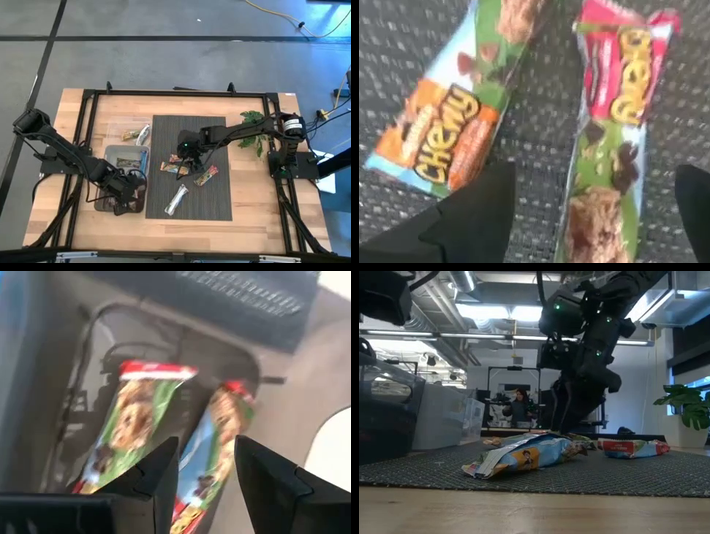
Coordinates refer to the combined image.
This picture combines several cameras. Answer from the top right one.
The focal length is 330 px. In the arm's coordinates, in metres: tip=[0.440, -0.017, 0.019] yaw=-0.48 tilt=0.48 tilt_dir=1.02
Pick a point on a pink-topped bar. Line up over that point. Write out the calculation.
Pink-topped bar: pixel (609, 190)
Going straight down, the gripper lands at: (598, 183)
Error right in the image ≈ 0.002 m
Error up in the image ≈ -0.001 m
Image right, in the arm's axes = (cos(yaw), sin(yaw)) = (cos(-0.48), sin(-0.48)) = (0.887, -0.462)
Image up, in the arm's axes = (-sin(yaw), cos(yaw)) = (0.462, 0.887)
Move = error right · image right + error up · image up = 0.002 · (0.887, -0.462) + (-0.001) · (0.462, 0.887) = (0.001, -0.002) m
Goal = tip + move = (0.440, -0.017) + (0.001, -0.002) = (0.441, -0.019) m
Length of the move = √(0.001² + (-0.002)²) = 0.002 m
Lined up before moving (within 0.02 m)? 0.002 < 0.02, so yes
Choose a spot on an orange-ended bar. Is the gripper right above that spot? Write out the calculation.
Orange-ended bar: pixel (458, 117)
Going straight down, the gripper lands at: (598, 183)
Error right in the image ≈ -0.047 m
Error up in the image ≈ 0.022 m
Image right, in the arm's axes = (cos(yaw), sin(yaw)) = (cos(-0.48), sin(-0.48)) = (0.887, -0.462)
Image up, in the arm's axes = (-sin(yaw), cos(yaw)) = (0.462, 0.887)
Move = error right · image right + error up · image up = -0.047 · (0.887, -0.462) + 0.022 · (0.462, 0.887) = (-0.032, 0.041) m
Goal = tip + move = (0.440, -0.017) + (-0.032, 0.041) = (0.408, 0.024) m
Length of the move = √((-0.032)² + 0.041²) = 0.052 m
Lined up (within 0.02 m)? 0.052 ≥ 0.02, so no
